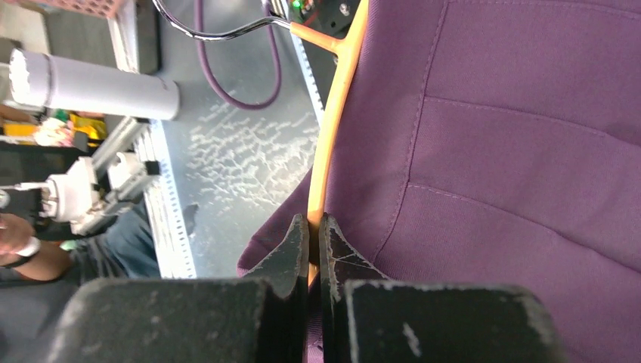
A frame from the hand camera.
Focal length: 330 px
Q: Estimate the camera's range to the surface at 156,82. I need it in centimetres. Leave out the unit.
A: 54.0
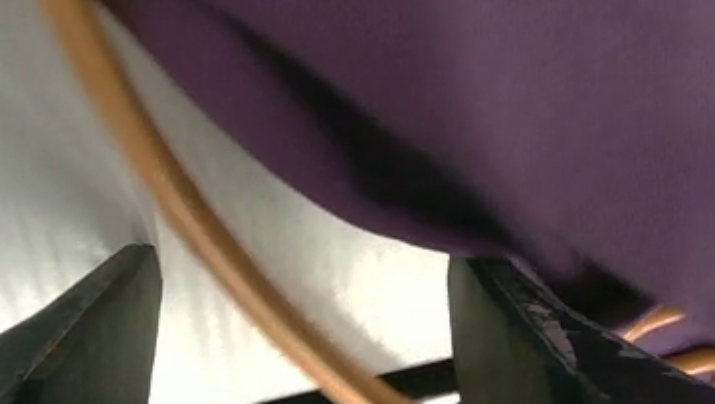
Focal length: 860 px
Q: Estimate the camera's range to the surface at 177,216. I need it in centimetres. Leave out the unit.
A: 13.4
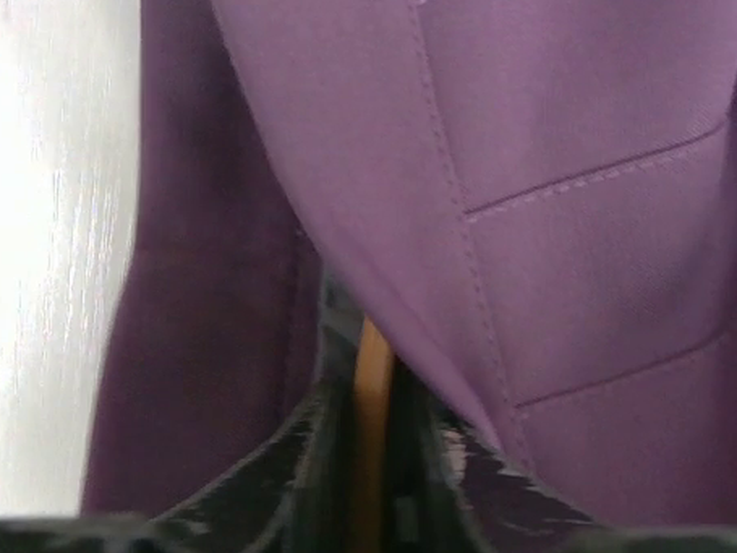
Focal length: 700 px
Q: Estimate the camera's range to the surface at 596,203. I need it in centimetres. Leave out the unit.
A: 15.2
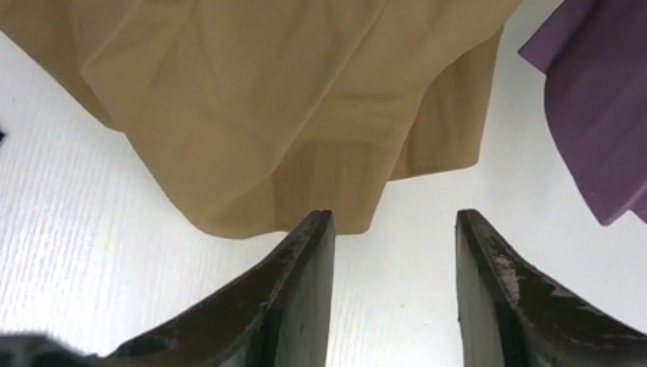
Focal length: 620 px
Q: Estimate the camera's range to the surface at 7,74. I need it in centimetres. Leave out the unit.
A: 35.8
